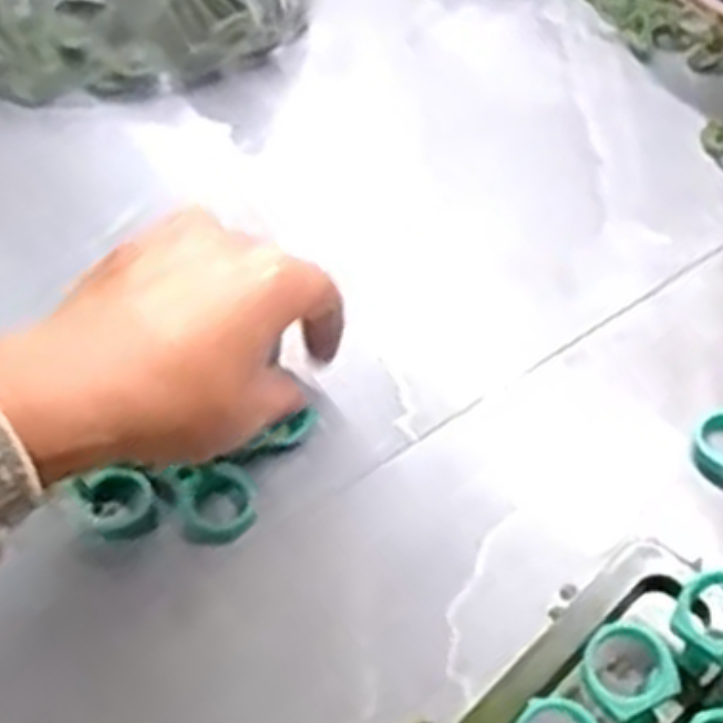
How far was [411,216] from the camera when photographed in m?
0.620

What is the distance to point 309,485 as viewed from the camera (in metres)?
0.536

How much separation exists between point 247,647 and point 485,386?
14.1 centimetres

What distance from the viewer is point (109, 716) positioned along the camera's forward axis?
1.578ft

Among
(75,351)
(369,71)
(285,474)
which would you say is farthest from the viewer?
(369,71)

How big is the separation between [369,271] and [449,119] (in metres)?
0.105

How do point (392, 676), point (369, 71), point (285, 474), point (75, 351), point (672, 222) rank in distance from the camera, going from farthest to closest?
point (369, 71)
point (672, 222)
point (285, 474)
point (392, 676)
point (75, 351)

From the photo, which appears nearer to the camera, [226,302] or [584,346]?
[226,302]

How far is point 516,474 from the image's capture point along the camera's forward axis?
53.0cm

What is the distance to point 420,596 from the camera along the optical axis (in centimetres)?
50.0

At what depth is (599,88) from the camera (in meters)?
0.666

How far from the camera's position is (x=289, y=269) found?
0.471 meters

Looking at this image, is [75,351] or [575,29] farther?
[575,29]

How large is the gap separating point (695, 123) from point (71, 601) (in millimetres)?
352

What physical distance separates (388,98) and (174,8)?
106mm

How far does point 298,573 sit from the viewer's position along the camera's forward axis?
0.512 meters

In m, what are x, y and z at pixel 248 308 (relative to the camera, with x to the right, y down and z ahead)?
(-0.035, -0.017, 0.454)

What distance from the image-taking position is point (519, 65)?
2.239 ft

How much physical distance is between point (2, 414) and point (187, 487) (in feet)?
0.485

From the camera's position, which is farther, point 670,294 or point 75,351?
point 670,294

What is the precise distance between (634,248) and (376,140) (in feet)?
0.442

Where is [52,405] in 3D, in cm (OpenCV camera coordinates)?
(-8.5, 1.2, 40.0)

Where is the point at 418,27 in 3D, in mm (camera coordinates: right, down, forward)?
(29, -164, 702)
